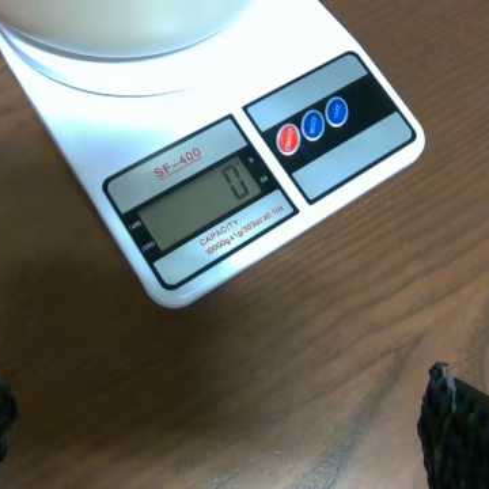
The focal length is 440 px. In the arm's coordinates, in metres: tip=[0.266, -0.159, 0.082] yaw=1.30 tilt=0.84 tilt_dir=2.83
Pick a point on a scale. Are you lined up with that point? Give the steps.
Scale: at (227, 136)
Spot straight below the gripper: (207, 411)
Error right in the image ~ 0.007 m
Error up in the image ~ 0.114 m
Image right, in the arm's axes = (cos(yaw), sin(yaw)) = (cos(1.30), sin(1.30)) = (0.267, 0.964)
Image up, in the arm's axes = (-sin(yaw), cos(yaw)) = (-0.964, 0.267)
Move = error right * image right + error up * image up = 0.007 * (0.267, 0.964) + 0.114 * (-0.964, 0.267) = (-0.108, 0.037) m
Goal = tip + move = (0.266, -0.159) + (-0.108, 0.037) = (0.158, -0.122) m
Length of the move = sqrt((-0.108)**2 + 0.037**2) = 0.114 m
Lined up (within 0.02 m)? 0.114 >= 0.02, so no
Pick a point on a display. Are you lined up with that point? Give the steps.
Display: at (209, 196)
Spot straight below the gripper: (207, 411)
Error right in the image ~ -0.001 m
Error up in the image ~ 0.086 m
Image right, in the arm's axes = (cos(yaw), sin(yaw)) = (cos(1.30), sin(1.30)) = (0.267, 0.964)
Image up, in the arm's axes = (-sin(yaw), cos(yaw)) = (-0.964, 0.267)
Move = error right * image right + error up * image up = -0.001 * (0.267, 0.964) + 0.086 * (-0.964, 0.267) = (-0.083, 0.022) m
Goal = tip + move = (0.266, -0.159) + (-0.083, 0.022) = (0.183, -0.137) m
Length of the move = sqrt((-0.083)**2 + 0.022**2) = 0.086 m
Lined up (within 0.02 m)? 0.086 >= 0.02, so no
